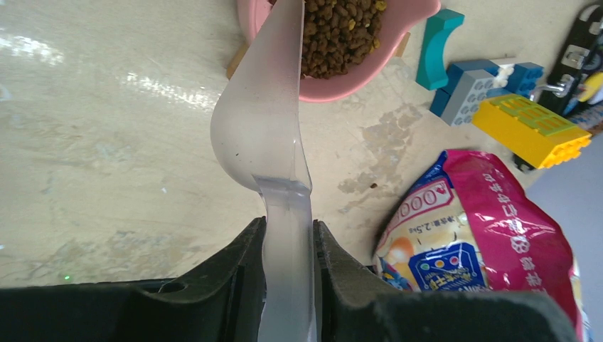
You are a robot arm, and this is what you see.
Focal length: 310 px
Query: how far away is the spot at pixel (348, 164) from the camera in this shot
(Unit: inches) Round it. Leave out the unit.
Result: 16
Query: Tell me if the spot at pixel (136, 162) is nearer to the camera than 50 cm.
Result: yes
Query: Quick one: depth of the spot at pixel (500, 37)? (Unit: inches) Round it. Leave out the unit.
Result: 15
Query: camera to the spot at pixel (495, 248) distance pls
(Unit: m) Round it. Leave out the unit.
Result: 0.41
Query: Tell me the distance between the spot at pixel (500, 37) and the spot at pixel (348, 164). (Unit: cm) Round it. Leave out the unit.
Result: 24
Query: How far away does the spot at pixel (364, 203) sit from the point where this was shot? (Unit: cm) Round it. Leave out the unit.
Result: 47
